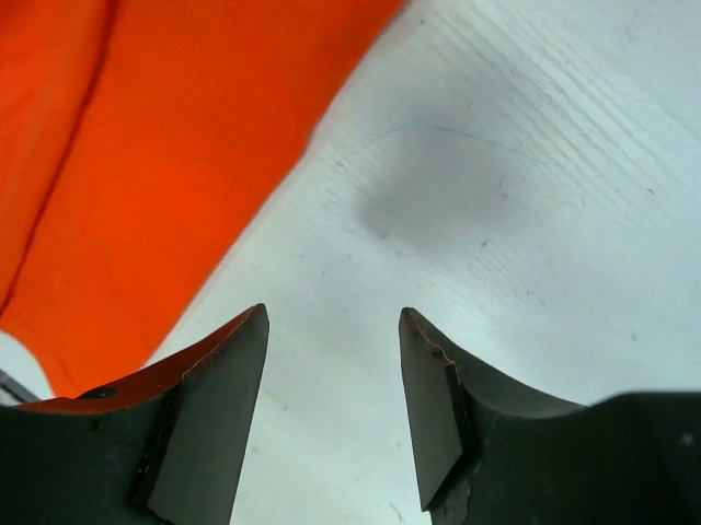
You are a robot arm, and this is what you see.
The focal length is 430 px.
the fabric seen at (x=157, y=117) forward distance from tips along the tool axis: 11.1 cm.
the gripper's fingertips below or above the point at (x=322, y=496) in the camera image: Above.
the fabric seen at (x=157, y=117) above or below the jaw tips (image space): Above.
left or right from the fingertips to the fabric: Left.
